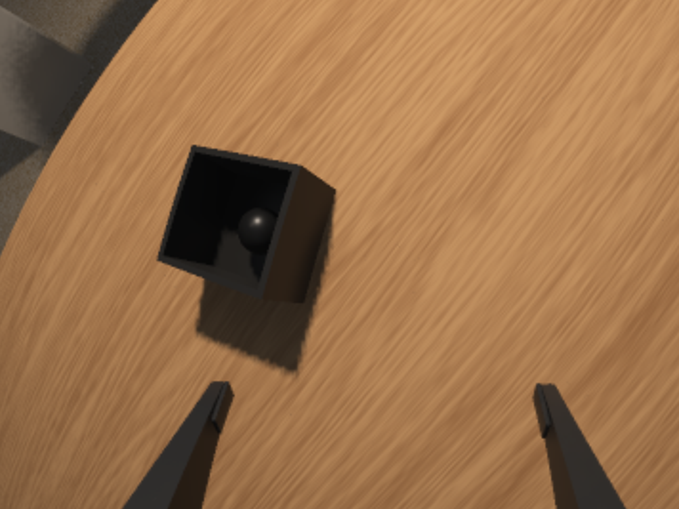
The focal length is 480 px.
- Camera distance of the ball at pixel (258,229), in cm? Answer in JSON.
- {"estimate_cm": 38}
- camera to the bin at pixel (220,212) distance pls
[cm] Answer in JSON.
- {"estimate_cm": 43}
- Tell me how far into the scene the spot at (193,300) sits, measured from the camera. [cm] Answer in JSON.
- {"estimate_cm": 44}
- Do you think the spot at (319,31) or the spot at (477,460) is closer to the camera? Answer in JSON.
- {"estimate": "spot at (477,460)"}
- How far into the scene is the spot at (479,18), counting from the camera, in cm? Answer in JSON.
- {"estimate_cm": 38}
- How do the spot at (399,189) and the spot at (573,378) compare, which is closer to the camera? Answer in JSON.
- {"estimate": "spot at (573,378)"}
